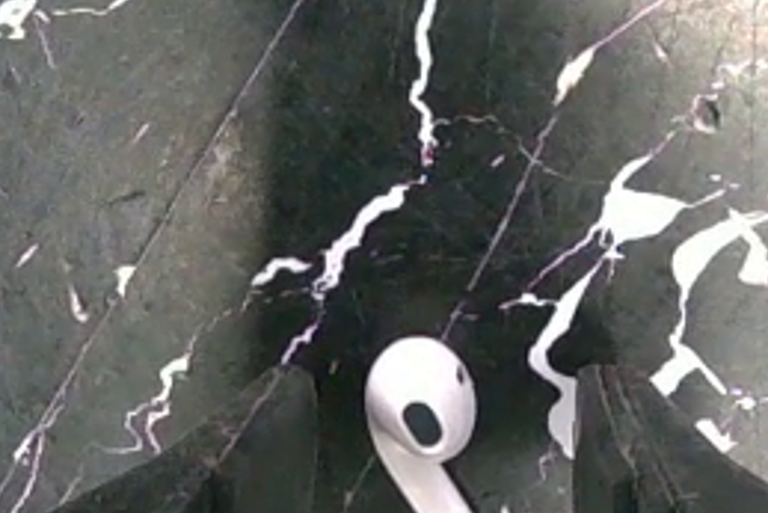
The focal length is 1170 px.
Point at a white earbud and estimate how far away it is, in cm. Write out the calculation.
Pixel: (422, 398)
Opposite edges: (375, 447), (464, 445)
Apparent size = sqrt((464 - 375)^2 + (447 - 445)^2) = 89 px
True size: about 1.2 cm
Distance from the camera = focal length * true size / apparent size = 1170 * 1.2 / 89 = 15.8 cm
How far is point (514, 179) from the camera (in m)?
0.147
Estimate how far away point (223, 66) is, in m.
0.142
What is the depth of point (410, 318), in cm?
15.2
